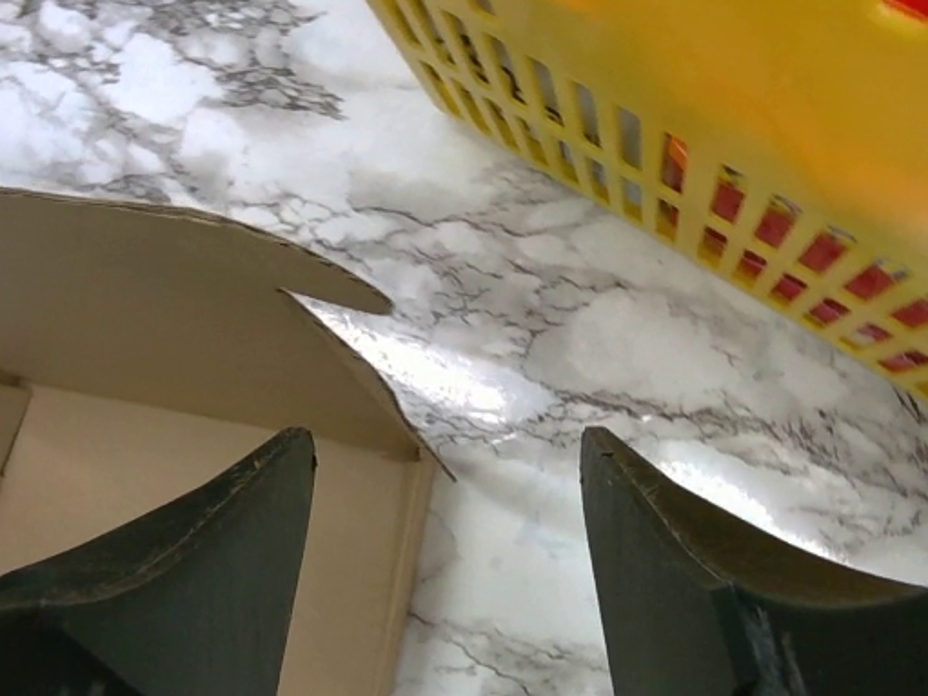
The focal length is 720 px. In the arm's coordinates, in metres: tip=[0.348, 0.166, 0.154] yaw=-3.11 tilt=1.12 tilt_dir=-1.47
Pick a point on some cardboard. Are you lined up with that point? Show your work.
Cardboard: at (144, 344)
Going straight down, the gripper lands at: (511, 483)
Error right in the picture ≈ -0.095 m
Error up in the picture ≈ 0.035 m
Picture right, in the arm's axes = (cos(yaw), sin(yaw)) = (cos(-3.11), sin(-3.11)) = (-1.000, -0.032)
Picture up, in the arm's axes = (-sin(yaw), cos(yaw)) = (0.032, -1.000)
Move = error right * picture right + error up * picture up = -0.095 * (-1.000, -0.032) + 0.035 * (0.032, -1.000) = (0.096, -0.032) m
New position = tip + move = (0.348, 0.166) + (0.096, -0.032) = (0.444, 0.134) m
Length of the move = sqrt(0.096^2 + (-0.032)^2) = 0.101 m
Lined up (within 0.02 m)? 0.101 >= 0.02, so no
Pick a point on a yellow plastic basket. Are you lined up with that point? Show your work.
Yellow plastic basket: at (805, 99)
Going straight down, the gripper lands at: (511, 483)
Error right in the picture ≈ 0.073 m
Error up in the picture ≈ 0.061 m
Picture right, in the arm's axes = (cos(yaw), sin(yaw)) = (cos(-3.11), sin(-3.11)) = (-1.000, -0.032)
Picture up, in the arm's axes = (-sin(yaw), cos(yaw)) = (0.032, -1.000)
Move = error right * picture right + error up * picture up = 0.073 * (-1.000, -0.032) + 0.061 * (0.032, -1.000) = (-0.071, -0.063) m
New position = tip + move = (0.348, 0.166) + (-0.071, -0.063) = (0.277, 0.103) m
Length of the move = sqrt((-0.071)^2 + (-0.063)^2) = 0.095 m
Lined up (within 0.02 m)? 0.095 >= 0.02, so no
